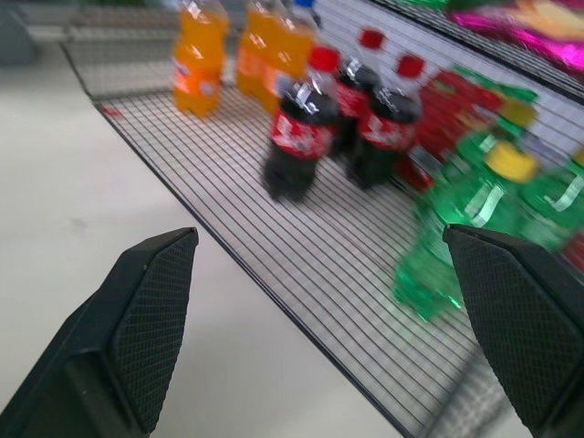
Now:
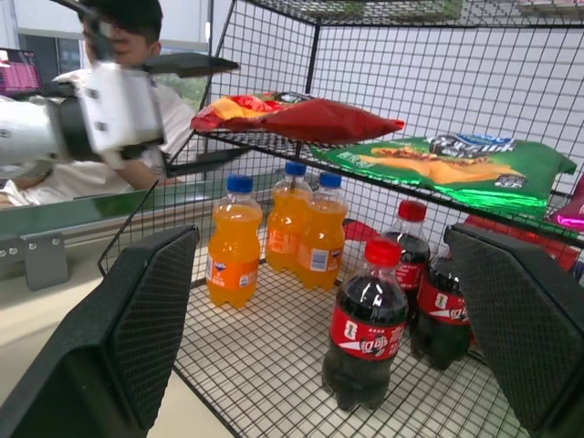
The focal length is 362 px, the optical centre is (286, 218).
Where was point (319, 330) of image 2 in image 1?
hidden
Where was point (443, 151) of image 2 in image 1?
out of view
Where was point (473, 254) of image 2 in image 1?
on the gripper
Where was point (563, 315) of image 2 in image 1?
on the gripper
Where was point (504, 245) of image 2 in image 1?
on the gripper
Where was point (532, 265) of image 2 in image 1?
on the gripper
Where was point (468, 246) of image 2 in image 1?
on the gripper
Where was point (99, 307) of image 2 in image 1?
on the gripper
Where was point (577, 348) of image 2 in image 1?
on the gripper
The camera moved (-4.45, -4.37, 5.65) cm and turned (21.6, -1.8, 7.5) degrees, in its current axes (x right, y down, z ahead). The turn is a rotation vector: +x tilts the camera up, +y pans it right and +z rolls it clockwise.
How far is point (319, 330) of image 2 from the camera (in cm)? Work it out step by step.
Same point in image 1: hidden, so can't triangulate
Depth ≈ 42.1 cm
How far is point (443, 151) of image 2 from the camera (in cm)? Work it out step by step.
Same point in image 1: out of view, so can't triangulate
Depth ≈ 31.0 cm
